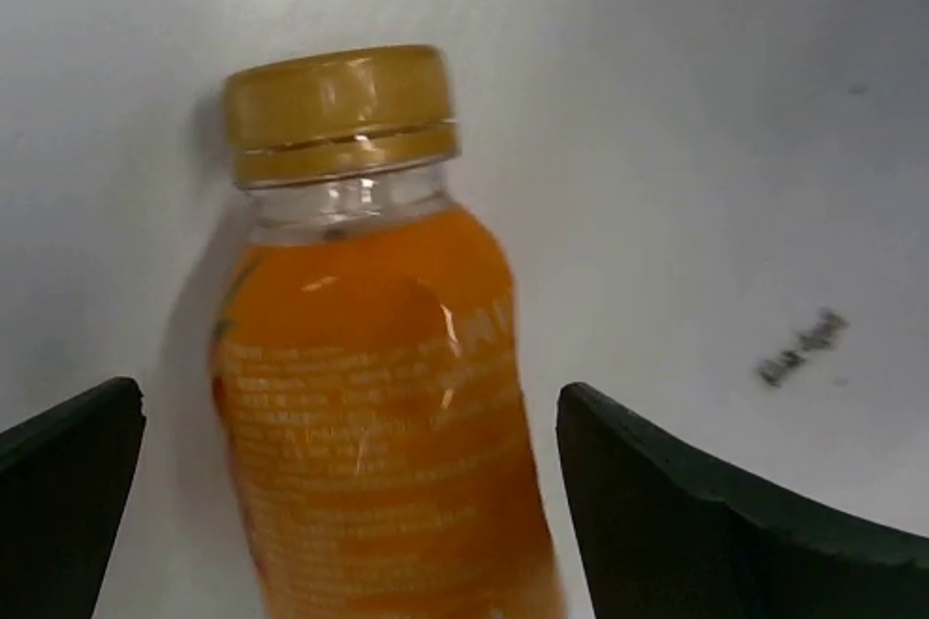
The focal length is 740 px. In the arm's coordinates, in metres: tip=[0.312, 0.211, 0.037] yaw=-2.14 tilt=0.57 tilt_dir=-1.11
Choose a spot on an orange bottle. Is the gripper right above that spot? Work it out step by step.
Orange bottle: pixel (386, 493)
Where the gripper would land: (345, 396)
Gap right in the picture ≈ -0.004 m
Gap up in the picture ≈ 0.005 m (as if seen from straight overhead; perspective puts the point's pixel below the landing spot)
Picture right, in the arm's axes = (cos(yaw), sin(yaw)) = (cos(-2.14), sin(-2.14)) = (-0.539, -0.842)
Picture up, in the arm's axes = (-sin(yaw), cos(yaw)) = (0.842, -0.539)
Move = gap right · picture right + gap up · picture up = -0.004 · (-0.539, -0.842) + 0.005 · (0.842, -0.539) = (0.006, 0.001) m
Target = tip + move = (0.312, 0.211) + (0.006, 0.001) = (0.318, 0.212) m
Length of the move = √(0.006² + 0.001²) = 0.006 m
Lined up (within 0.02 m)? 0.006 < 0.02, so yes
